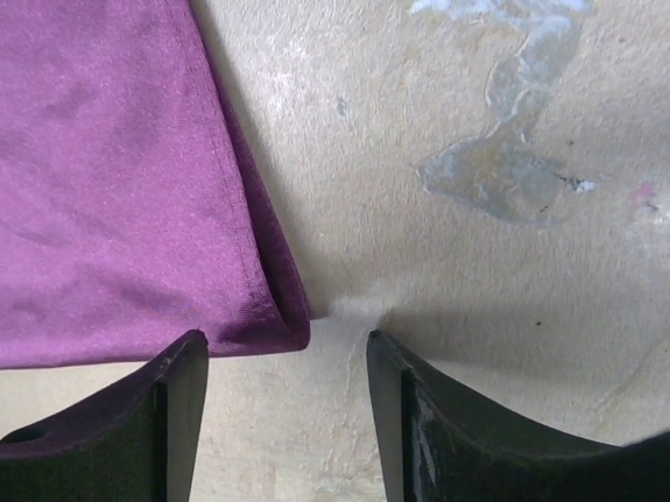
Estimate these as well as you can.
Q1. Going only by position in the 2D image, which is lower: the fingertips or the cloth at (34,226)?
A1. The fingertips.

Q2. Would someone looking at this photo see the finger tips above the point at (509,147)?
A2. No.

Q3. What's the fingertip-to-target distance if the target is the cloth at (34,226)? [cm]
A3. Approximately 11.0 centimetres.

